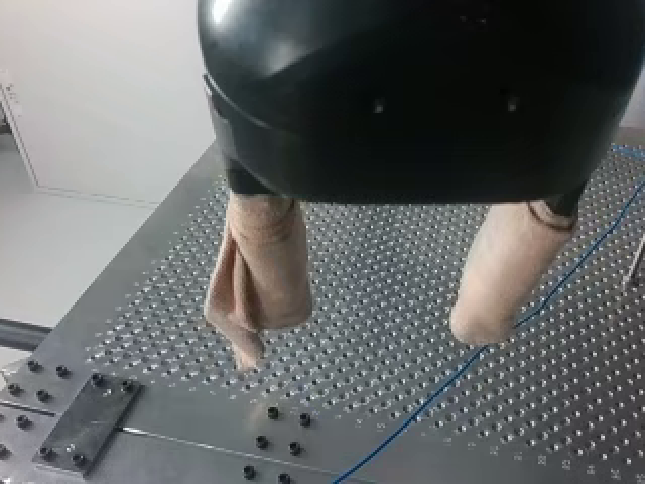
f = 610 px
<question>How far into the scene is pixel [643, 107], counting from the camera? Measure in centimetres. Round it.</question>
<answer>approximately 108 centimetres</answer>
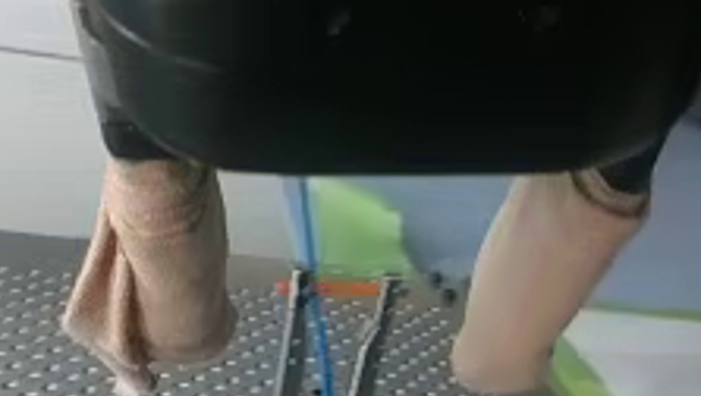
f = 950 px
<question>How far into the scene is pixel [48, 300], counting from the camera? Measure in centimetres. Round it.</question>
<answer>approximately 58 centimetres</answer>
